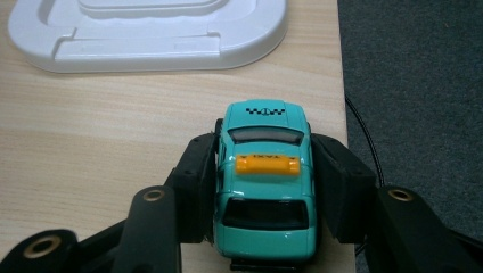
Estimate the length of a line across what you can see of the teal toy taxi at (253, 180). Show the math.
True size ≈ 3.1 cm
Edge pixels: (215, 180), (314, 180)
Apparent size = 314 - 215 = 99 px
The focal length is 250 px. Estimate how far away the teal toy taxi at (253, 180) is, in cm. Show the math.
Depth = focal length × true size / apparent size = 250 × 3.1 / 99 = 7.8 cm
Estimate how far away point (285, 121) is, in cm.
8.7
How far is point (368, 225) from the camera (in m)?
0.069
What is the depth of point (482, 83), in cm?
84.8
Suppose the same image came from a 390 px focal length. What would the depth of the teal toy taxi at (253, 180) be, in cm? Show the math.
Depth = focal length × true size / apparent size = 390 × 3.1 / 99 = 12.2 cm
